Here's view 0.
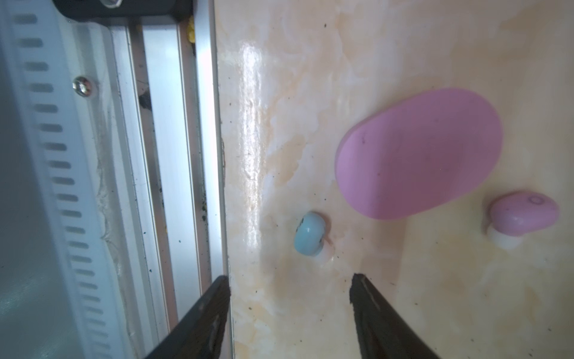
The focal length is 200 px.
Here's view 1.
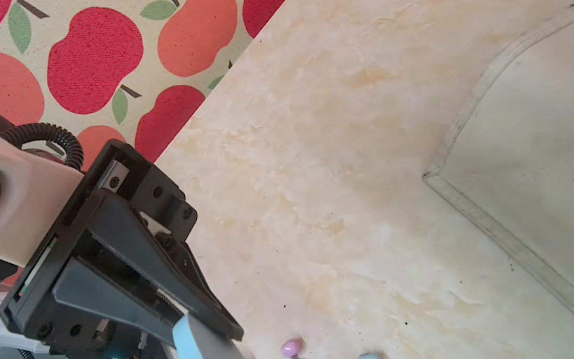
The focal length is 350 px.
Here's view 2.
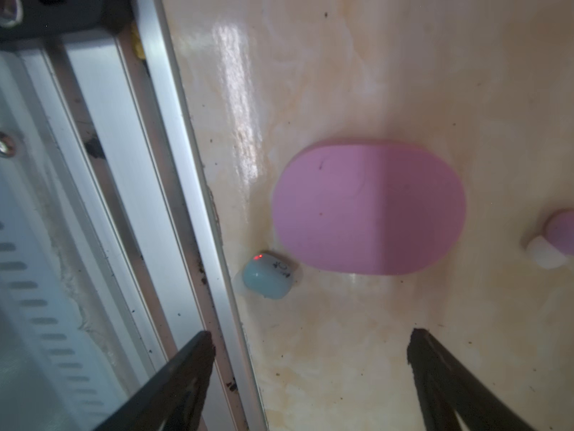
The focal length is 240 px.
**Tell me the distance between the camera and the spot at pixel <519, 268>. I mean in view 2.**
9.6 centimetres

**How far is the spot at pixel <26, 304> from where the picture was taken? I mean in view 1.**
13.3 centimetres

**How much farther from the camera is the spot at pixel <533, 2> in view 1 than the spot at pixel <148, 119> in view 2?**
37.1 centimetres

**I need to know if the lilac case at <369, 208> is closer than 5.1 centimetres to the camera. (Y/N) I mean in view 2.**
N

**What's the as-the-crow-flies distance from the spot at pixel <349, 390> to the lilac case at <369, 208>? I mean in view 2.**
11.7 centimetres

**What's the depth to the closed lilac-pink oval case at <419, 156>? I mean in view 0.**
7.6 centimetres

